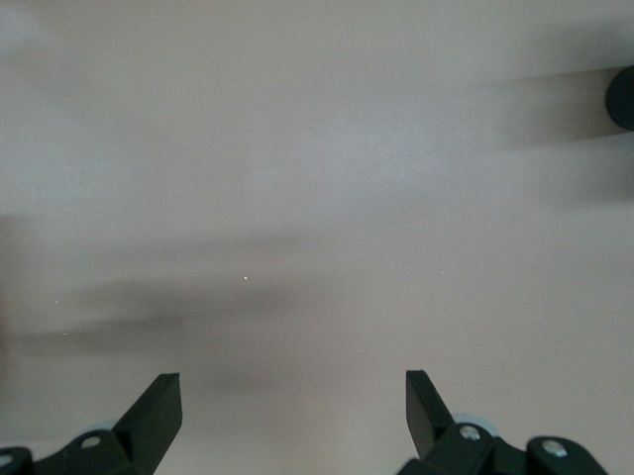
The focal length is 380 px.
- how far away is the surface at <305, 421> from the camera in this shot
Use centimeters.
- 64.3 centimeters.
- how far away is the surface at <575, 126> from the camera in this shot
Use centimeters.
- 56.6 centimeters.
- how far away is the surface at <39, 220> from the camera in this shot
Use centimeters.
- 60.2 centimeters.
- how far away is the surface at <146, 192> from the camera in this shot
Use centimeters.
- 59.4 centimeters.
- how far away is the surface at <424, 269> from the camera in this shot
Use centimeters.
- 60.2 centimeters.
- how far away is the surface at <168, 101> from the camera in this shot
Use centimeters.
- 57.3 centimeters.
